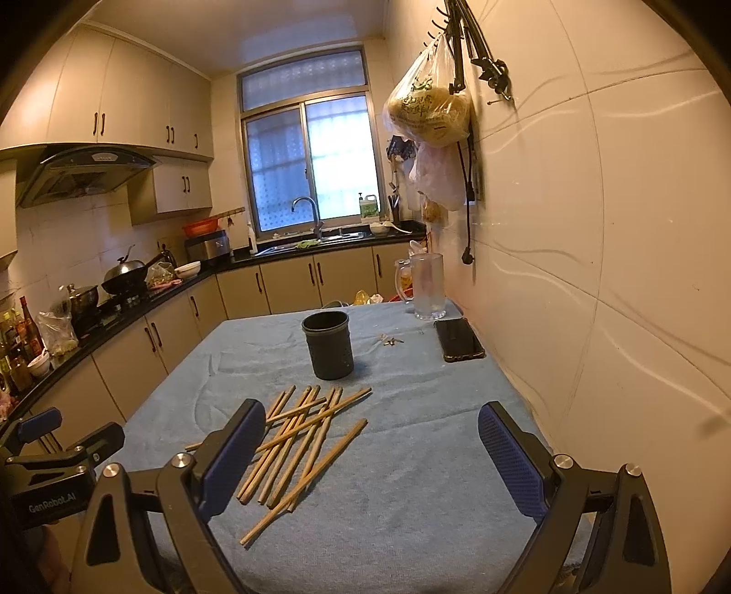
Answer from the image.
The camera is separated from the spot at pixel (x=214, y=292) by 1.69 m.
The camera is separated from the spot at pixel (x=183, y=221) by 1.92 m.
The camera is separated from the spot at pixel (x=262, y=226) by 2.24 m.
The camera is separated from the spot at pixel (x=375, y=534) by 0.22 m.
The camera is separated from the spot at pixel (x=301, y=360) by 0.56 m.
